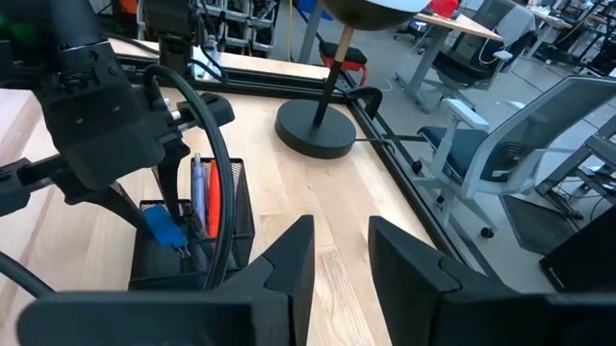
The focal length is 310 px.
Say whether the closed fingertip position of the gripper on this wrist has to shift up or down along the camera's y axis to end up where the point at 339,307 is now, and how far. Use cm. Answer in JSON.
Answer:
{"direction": "down", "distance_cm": 13.1}

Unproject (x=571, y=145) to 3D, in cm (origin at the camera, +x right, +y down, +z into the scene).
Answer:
(263.1, -28.7, 308.2)

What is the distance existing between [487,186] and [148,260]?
1.534m

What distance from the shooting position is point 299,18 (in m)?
3.425

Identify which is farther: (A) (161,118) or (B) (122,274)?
(B) (122,274)

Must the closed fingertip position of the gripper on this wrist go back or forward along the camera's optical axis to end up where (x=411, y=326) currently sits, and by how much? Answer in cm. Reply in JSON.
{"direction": "back", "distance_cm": 3.8}

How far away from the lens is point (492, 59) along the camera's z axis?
274.1 centimetres

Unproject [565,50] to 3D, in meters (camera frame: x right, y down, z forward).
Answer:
(4.241, -2.046, 5.081)

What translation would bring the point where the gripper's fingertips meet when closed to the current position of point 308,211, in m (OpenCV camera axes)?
(-0.011, 0.035, 0.329)

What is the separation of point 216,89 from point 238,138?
0.477ft

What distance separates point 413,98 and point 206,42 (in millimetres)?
2688

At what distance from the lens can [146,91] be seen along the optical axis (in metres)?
0.214

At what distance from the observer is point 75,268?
30.1 cm

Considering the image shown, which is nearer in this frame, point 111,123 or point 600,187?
point 111,123

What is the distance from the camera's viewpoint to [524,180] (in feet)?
4.987

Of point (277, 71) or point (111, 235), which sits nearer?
point (111, 235)

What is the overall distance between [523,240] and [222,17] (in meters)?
2.253

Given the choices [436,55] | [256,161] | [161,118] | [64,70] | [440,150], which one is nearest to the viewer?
[64,70]

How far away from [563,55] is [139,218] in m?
6.824

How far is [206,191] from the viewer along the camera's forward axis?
0.990 ft

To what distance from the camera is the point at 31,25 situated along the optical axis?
0.172 meters

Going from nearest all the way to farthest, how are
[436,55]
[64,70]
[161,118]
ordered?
[64,70] → [161,118] → [436,55]

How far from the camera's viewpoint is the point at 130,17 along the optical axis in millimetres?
2115

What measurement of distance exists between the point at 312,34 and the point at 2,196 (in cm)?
262.6

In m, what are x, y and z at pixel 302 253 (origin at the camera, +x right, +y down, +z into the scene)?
(-0.001, 0.019, 0.075)

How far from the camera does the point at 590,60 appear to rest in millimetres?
5043

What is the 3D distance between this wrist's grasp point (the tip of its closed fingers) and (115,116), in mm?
155
